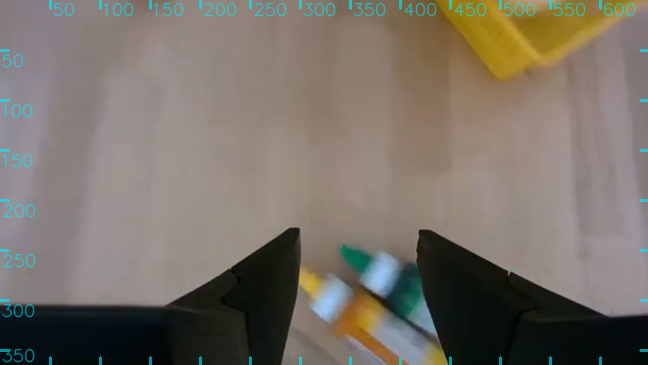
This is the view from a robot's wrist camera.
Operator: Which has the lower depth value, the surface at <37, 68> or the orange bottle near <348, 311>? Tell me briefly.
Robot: The orange bottle near <348, 311> is in front.
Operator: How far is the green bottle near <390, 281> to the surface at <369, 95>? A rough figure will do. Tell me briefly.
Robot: It's about 6 inches.
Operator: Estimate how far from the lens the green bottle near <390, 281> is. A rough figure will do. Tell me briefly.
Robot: Maybe 8 inches.
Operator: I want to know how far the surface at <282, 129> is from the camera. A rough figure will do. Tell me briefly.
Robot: Maybe 10 inches.
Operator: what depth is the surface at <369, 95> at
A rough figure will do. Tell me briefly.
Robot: I'd say 10 inches.
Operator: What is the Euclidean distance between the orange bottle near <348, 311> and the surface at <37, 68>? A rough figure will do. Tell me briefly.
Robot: I'd say 13 inches.
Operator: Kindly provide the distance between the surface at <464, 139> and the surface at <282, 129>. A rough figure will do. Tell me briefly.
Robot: It comes to 6 inches.
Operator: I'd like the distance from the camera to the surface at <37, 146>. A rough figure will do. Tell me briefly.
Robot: It's 10 inches away.
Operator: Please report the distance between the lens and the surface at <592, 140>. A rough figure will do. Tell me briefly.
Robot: That's 10 inches.
